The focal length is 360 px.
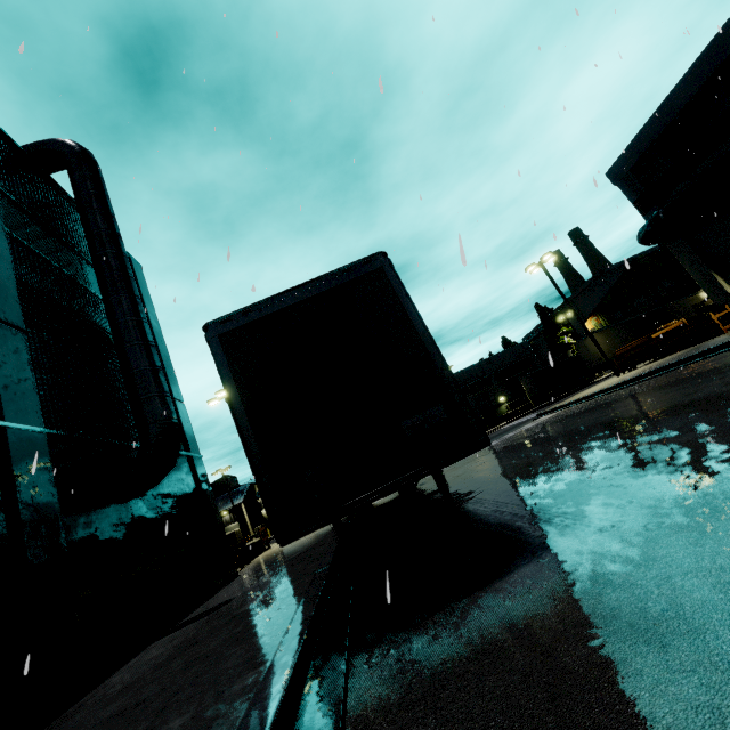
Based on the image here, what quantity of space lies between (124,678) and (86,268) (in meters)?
12.9

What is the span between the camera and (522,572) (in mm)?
3627

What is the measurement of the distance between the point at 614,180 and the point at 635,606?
25.9 meters

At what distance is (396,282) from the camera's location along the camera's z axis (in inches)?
190

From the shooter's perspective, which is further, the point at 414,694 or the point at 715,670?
the point at 414,694

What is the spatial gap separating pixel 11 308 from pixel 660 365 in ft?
78.5

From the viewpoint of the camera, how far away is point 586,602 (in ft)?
8.71

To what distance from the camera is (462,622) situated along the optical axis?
10.6 ft

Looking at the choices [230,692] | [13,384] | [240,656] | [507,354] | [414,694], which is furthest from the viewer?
[507,354]

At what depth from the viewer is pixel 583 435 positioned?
10031 mm

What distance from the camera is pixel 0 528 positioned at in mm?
6203

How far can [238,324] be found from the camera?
468 cm

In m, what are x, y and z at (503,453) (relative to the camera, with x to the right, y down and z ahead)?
(5.71, 3.64, 15.03)

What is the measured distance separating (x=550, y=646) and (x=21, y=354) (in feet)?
34.8

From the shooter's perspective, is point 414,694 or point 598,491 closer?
point 414,694

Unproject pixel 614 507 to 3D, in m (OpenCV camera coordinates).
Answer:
(2.83, 1.61, 4.14)

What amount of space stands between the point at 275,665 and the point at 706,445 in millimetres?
5663

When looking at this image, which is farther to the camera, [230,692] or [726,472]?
[726,472]

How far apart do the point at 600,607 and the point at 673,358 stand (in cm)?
2050

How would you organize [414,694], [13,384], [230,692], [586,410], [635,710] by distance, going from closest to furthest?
[635,710]
[414,694]
[230,692]
[13,384]
[586,410]

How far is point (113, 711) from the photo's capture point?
14.9 feet

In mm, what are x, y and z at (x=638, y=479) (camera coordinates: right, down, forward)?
(3473, 1457, 4641)

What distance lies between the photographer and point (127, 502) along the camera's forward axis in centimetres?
945
